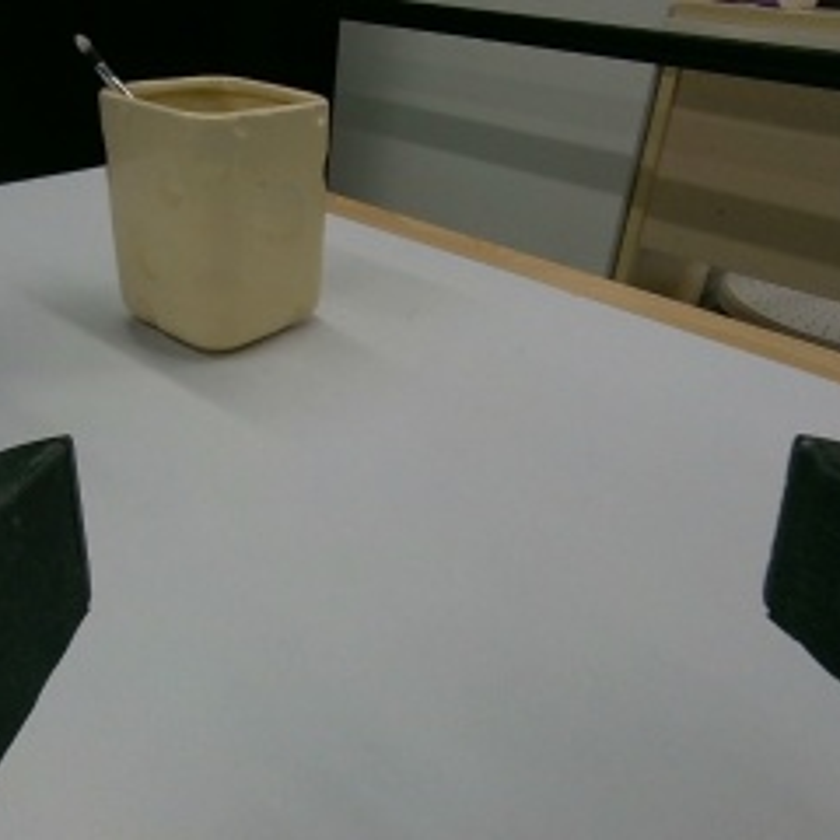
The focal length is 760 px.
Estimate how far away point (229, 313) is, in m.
0.35
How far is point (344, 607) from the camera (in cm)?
22.7
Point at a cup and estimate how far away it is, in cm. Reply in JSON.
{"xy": [215, 138], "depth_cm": 30.3}
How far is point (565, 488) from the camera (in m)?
0.29
